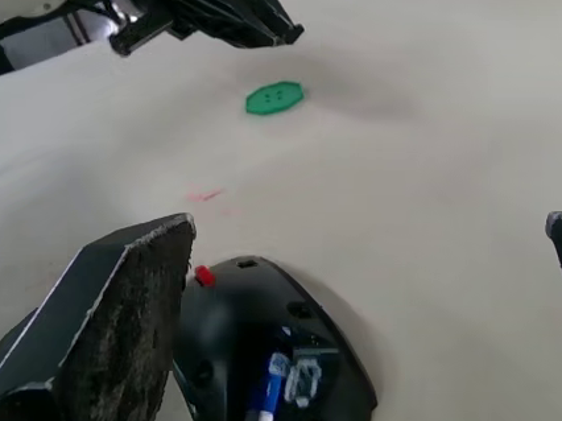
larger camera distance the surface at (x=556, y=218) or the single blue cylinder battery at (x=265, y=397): the single blue cylinder battery at (x=265, y=397)
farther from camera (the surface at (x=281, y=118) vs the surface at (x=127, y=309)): the surface at (x=281, y=118)
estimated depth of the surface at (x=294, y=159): 333 mm
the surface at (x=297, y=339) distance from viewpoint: 183 mm
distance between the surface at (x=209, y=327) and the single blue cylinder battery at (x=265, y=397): 37 mm
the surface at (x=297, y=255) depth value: 258 mm
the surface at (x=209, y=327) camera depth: 197 mm
